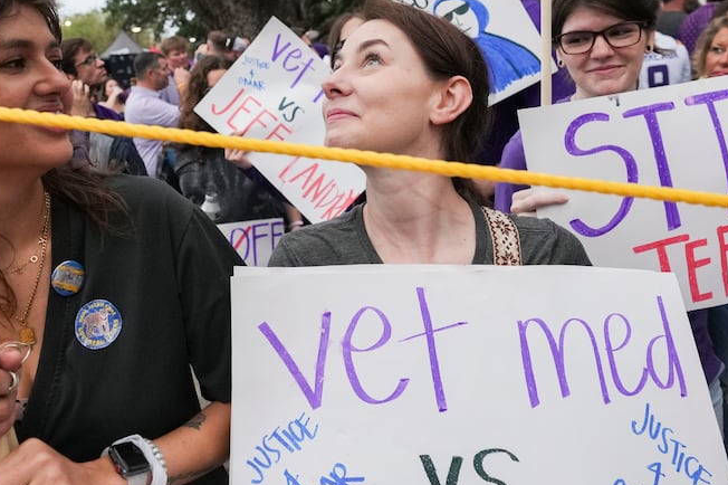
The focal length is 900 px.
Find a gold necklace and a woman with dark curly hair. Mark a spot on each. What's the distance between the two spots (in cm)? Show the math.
Gold necklace: at (34, 289), depth ≈ 117.0 cm
Woman with dark curly hair: at (39, 293), depth ≈ 116.8 cm
Difference in the image plane ≈ 0.9 cm
Depth difference = 117.0 - 116.8 = 0.2 cm
Distance = √(difference in the image plane² + depth difference²) = √(0.9² + 0.2²) = 0.9 cm
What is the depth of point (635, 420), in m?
1.04
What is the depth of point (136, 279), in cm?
116.3
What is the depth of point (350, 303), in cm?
105.5
